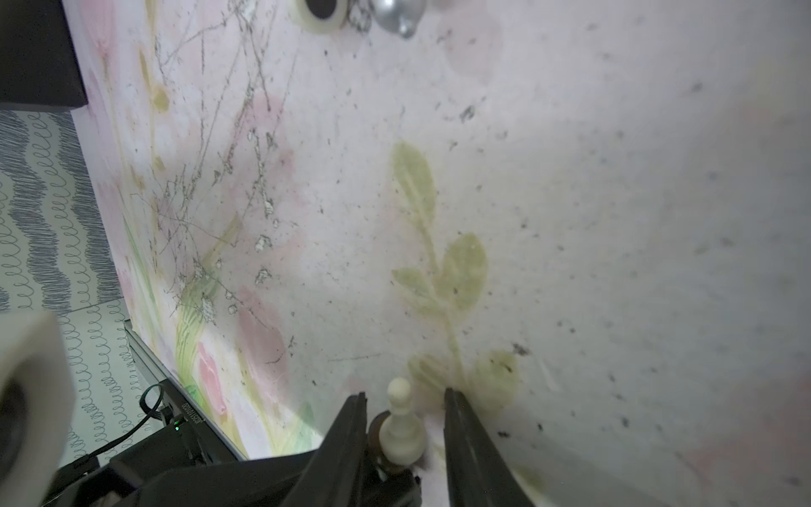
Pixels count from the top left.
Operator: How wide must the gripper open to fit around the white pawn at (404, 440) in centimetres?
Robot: The white pawn at (404, 440) measures 1.4 cm across.
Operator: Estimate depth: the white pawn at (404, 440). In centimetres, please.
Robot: The estimated depth of the white pawn at (404, 440) from the camera is 10.0 cm.
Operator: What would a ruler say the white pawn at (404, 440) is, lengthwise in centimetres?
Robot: Judging from the image, the white pawn at (404, 440) is about 3.0 cm long.
